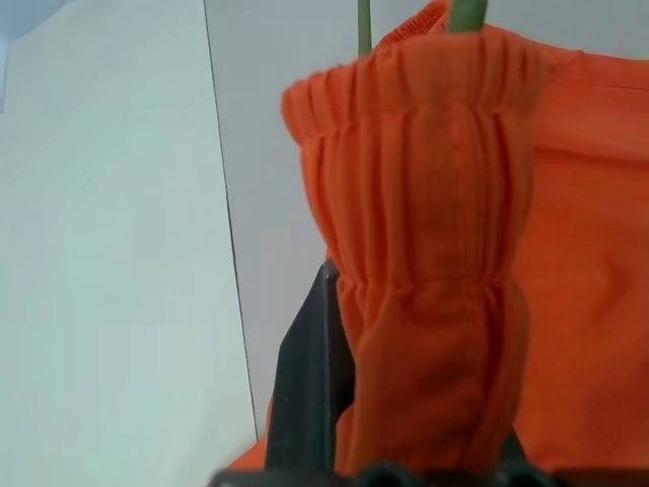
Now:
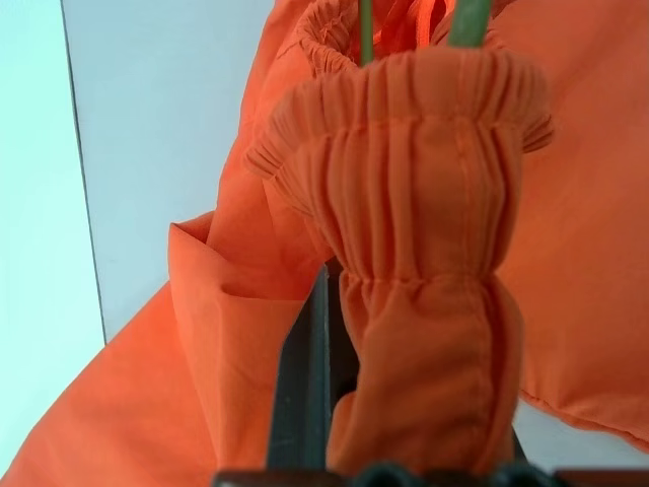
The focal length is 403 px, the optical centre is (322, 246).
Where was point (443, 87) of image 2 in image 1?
moved
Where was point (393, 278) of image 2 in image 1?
moved
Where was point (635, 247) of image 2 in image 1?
out of view
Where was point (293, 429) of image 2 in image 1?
on the gripper
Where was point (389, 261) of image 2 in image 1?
moved
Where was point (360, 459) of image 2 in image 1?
on the gripper
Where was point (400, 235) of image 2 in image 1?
moved
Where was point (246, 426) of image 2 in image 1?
out of view
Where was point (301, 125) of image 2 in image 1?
moved
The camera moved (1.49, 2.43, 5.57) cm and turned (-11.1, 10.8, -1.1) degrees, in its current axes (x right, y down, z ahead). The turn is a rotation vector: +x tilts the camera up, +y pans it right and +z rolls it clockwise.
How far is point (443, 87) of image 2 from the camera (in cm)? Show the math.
Match in image 1: it moved, so can't triangulate
Depth by eye ≈ 6.2 cm
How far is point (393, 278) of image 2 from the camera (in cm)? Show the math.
Match in image 1: it moved, so can't triangulate
Depth by eye ≈ 6.5 cm
